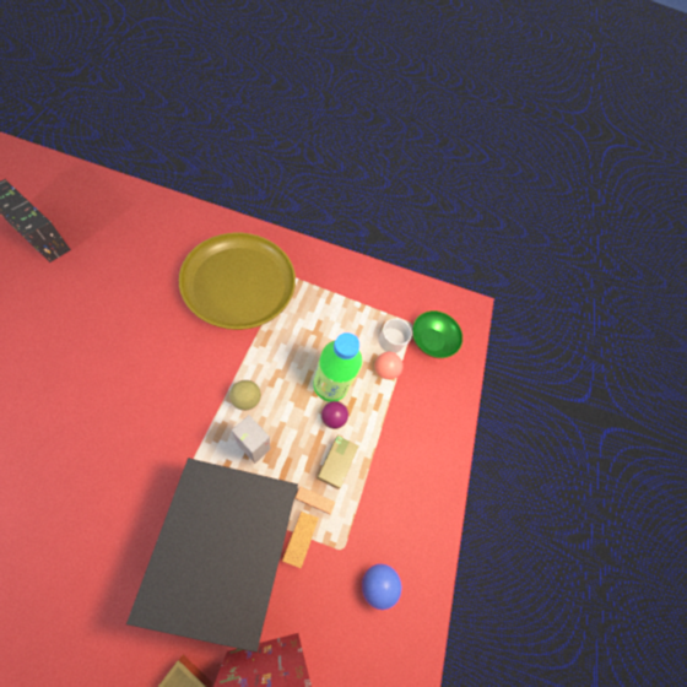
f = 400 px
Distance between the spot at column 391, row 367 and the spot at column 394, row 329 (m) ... 0.089
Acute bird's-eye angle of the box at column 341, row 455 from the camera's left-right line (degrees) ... 65
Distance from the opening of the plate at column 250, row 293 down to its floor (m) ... 0.018
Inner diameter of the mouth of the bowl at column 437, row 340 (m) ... 0.082
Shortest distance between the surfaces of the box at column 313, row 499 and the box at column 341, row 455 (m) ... 0.017
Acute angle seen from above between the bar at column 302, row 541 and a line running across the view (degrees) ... 70
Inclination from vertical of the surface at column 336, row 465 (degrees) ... 90
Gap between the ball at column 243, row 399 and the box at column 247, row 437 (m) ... 0.025
